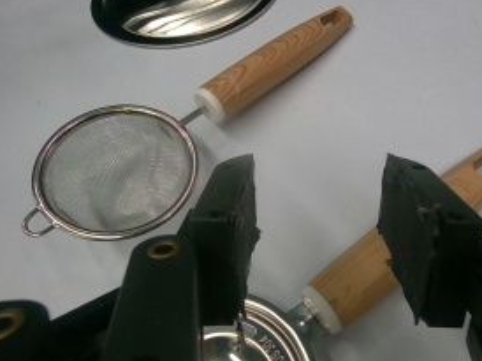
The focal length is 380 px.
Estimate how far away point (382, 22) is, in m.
0.256
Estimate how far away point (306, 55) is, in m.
0.223
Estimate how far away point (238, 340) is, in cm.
13.9
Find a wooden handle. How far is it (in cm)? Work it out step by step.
Position in the image: (275, 57)
Opposite edges: (264, 44), (286, 78)
Size in the image = sqrt((286 - 264)**2 + (78 - 44)**2) = 40 px
Actual size ~ 2.2 cm
Depth = focal length * actual size / size in the image = 380 * 2.2 / 40 = 20.9 cm
